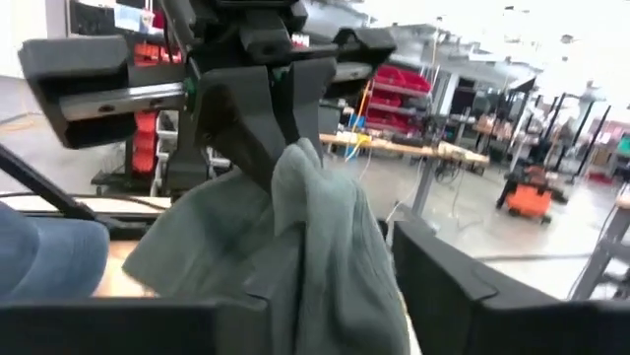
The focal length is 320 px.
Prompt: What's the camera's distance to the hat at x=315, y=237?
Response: 0.3 feet

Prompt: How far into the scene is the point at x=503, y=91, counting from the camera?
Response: 16.8 feet

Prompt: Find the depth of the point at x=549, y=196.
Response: 11.5 feet

